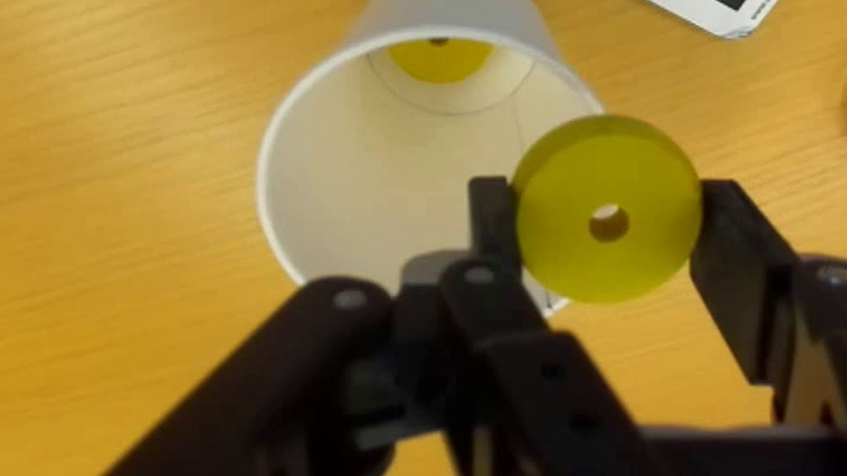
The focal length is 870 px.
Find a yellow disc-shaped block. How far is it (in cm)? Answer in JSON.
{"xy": [605, 178], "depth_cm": 15.7}
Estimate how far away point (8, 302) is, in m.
0.372
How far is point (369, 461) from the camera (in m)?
0.118
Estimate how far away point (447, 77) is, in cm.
30.3
